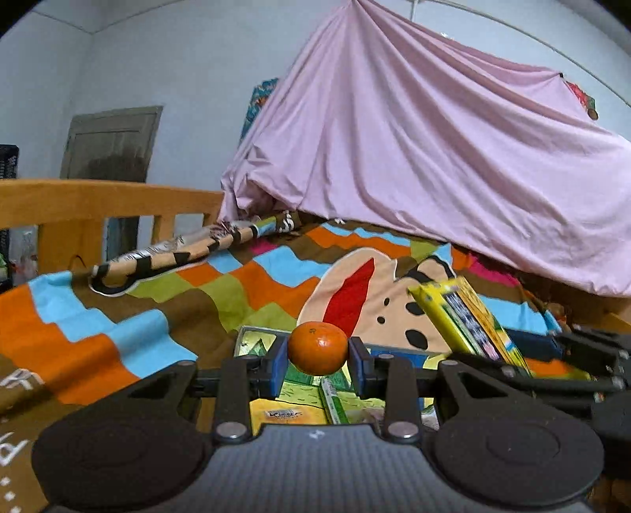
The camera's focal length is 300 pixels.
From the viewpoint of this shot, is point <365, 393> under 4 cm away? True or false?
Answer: False
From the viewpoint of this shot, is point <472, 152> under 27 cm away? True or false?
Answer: False
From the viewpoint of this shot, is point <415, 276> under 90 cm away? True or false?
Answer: True
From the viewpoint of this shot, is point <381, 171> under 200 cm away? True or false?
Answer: True
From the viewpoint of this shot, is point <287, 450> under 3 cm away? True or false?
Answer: False
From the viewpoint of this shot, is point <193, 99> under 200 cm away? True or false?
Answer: True
